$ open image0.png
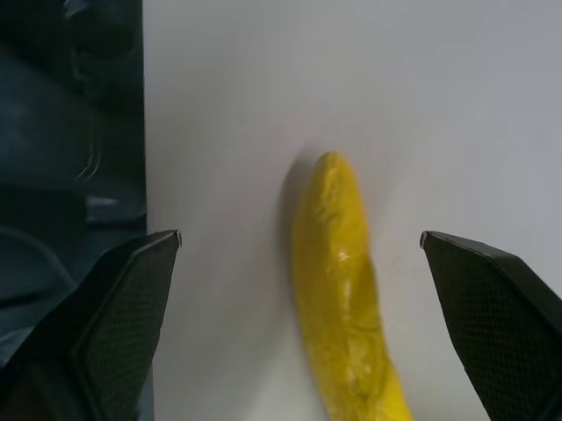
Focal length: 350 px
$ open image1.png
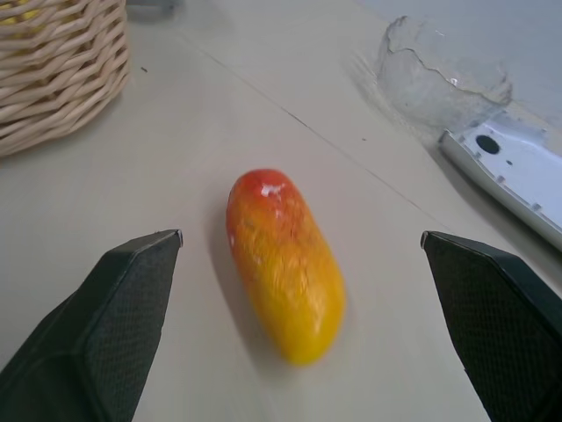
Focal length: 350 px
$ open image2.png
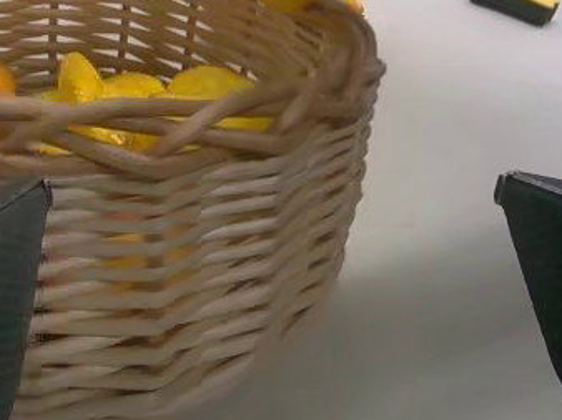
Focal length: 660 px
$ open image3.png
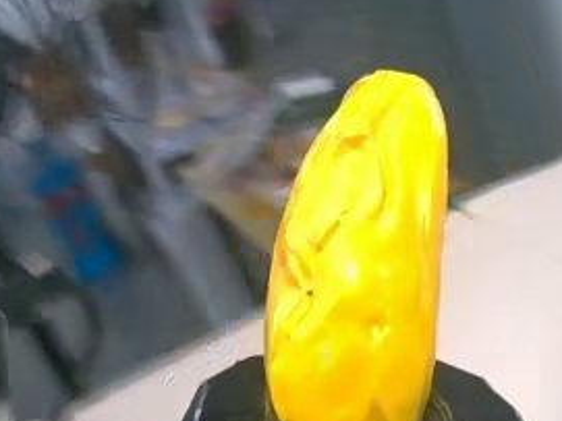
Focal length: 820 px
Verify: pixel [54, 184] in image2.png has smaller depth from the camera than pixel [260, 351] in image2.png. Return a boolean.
true

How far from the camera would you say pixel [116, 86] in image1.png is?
~227 mm

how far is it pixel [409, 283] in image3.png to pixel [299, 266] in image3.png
~11 mm

